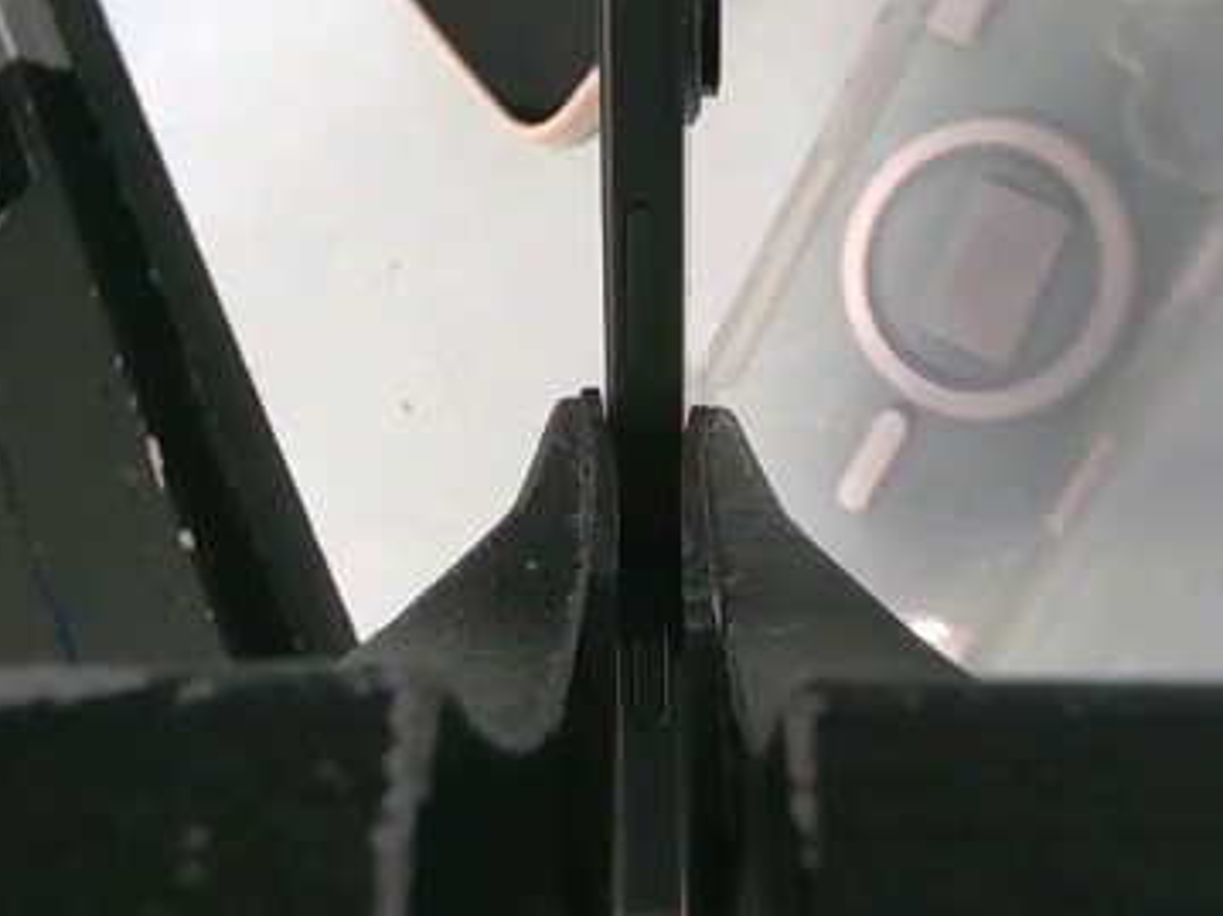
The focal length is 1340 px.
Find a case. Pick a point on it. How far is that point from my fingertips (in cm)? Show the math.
Where the fingertips would meet: pixel (658, 428), depth: about 14.9 cm
Case: pixel (1112, 45), depth: about 23.5 cm
Forward = object depth - fingertip depth = 23.5 - 14.9 = 8.6 cm
Right of the fingertips: about 8.0 cm
Down from the fingertips: about -5.8 cm
Straight-line distance = sqrt(forward^2 + right^2 + down^2) = sqrt(8.6^2 + 8.0^2 + (-5.8)^2) = 13.1 cm
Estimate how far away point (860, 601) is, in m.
0.090
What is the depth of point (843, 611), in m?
0.088
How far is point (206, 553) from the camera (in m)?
0.357
